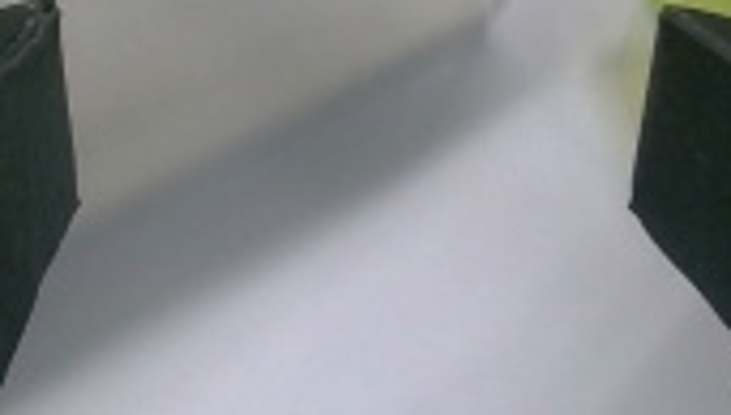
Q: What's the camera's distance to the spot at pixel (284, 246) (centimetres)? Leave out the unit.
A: 35.0
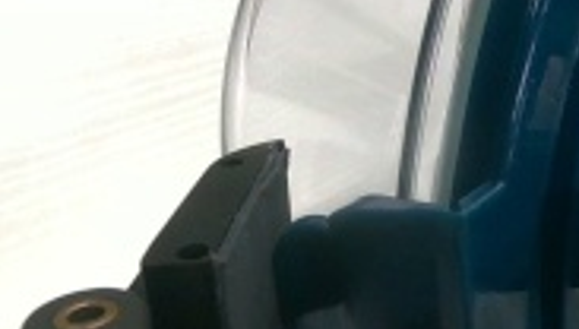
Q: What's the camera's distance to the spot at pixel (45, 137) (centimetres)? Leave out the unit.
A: 43.5
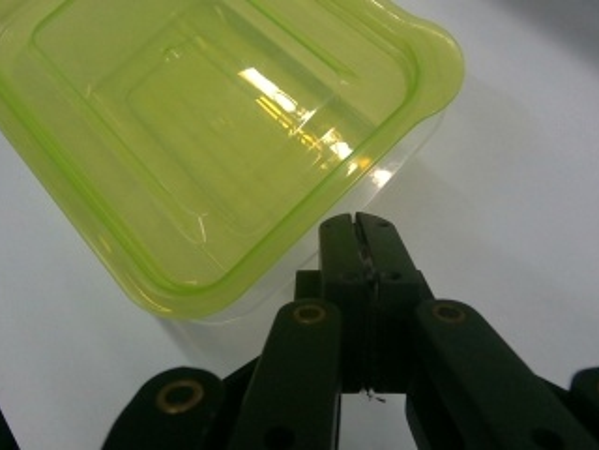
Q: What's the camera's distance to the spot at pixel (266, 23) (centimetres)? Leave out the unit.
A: 18.6
